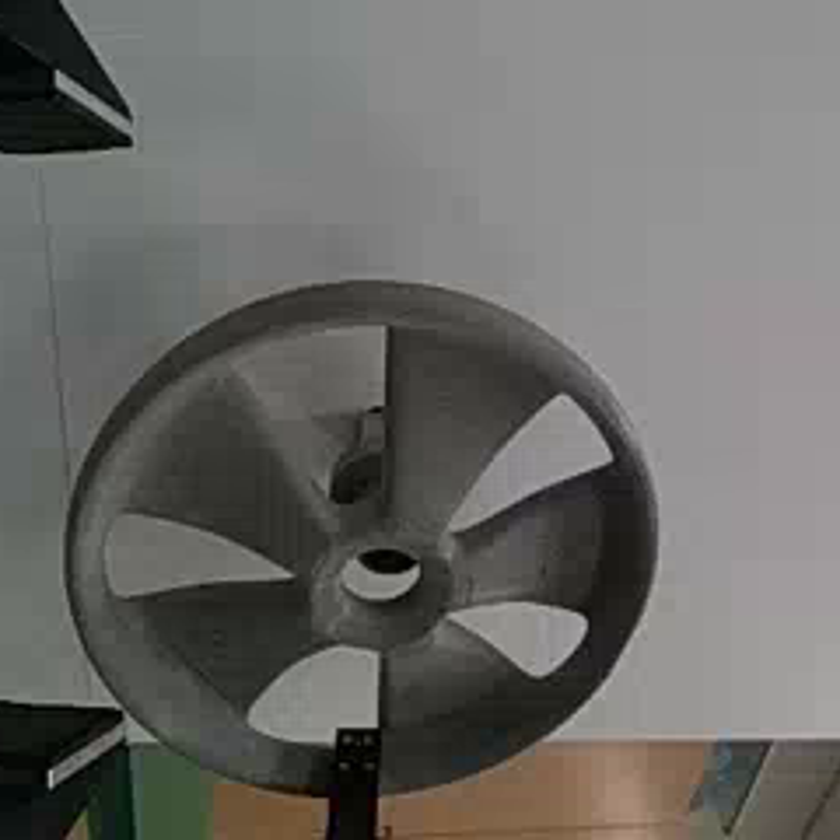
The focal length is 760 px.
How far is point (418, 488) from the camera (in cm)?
35.6
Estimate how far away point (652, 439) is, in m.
0.52
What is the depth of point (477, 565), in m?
0.39
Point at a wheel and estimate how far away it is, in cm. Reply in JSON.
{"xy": [197, 463], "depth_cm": 35.1}
